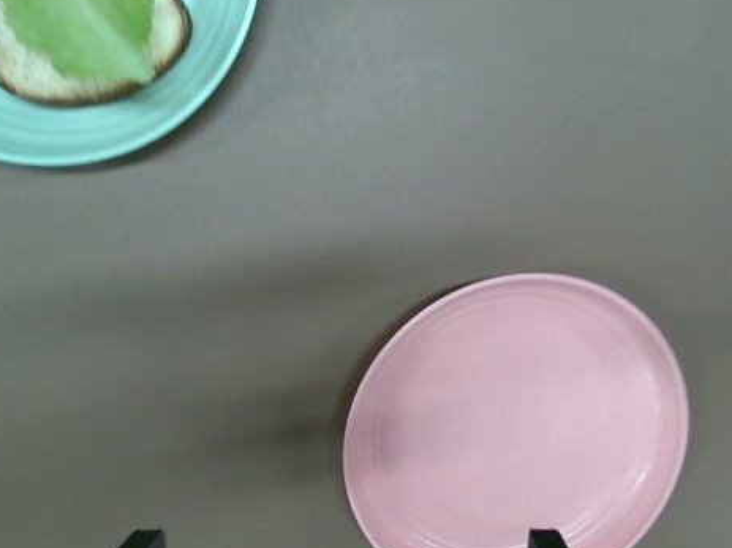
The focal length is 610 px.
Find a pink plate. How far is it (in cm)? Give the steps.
Position in the image: (525, 406)
Endpoints: (348, 495), (682, 376)
Size in pixels = √((682 − 348)² + (495 − 376)²) = 355 px
Physical size ≈ 19.7 cm
Distance from the camera = focal length × physical size / size in pixels = 610 × 19.7 / 355 = 33.9 cm
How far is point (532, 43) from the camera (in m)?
0.316
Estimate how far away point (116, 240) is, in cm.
31.1
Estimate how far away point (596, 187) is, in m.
0.337
